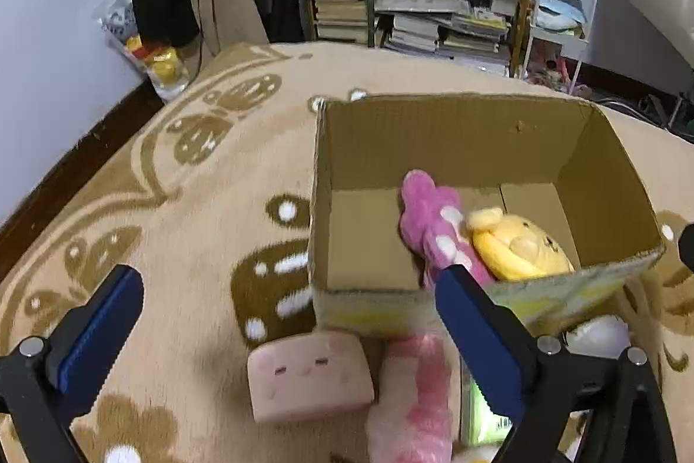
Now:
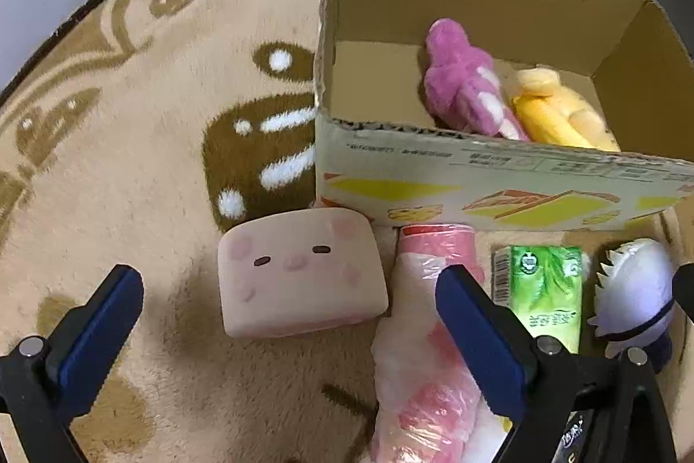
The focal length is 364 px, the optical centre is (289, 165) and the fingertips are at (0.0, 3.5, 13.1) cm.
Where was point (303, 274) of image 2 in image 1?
[310, 379]
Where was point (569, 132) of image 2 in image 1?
[510, 258]
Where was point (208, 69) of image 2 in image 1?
[230, 220]
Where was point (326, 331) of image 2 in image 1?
[331, 417]
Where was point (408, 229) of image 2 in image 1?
[389, 340]
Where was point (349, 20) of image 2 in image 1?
[341, 177]
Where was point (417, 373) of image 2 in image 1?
[399, 442]
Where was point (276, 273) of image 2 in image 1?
[291, 378]
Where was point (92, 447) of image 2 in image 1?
out of view
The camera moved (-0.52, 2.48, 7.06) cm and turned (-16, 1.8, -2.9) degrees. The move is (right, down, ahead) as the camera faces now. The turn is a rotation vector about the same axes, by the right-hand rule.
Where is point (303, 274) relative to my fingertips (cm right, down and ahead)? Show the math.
In image 1: (310, 379)
Lens distortion: too large to triangulate
Estimated depth ≈ 14.5 cm
Right of the camera ≈ 0.6 cm
Down from the camera ≈ 4.5 cm
Offset = (right, down, depth) − fingertips = (0.6, 4.5, 14.5) − (0.0, 3.5, 13.1) = (0.6, 1.0, 1.4) cm
Between the fingers? maybe
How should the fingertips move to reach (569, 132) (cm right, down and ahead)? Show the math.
In image 1: (510, 258)
Lens distortion: too large to triangulate
Estimated depth ≈ 13.9 cm
Right of the camera ≈ 13.7 cm
Down from the camera ≈ -1.6 cm
Offset = (right, down, depth) − fingertips = (13.7, -1.6, 13.9) − (0.0, 3.5, 13.1) = (13.7, -5.1, 0.8) cm
Between the fingers? no
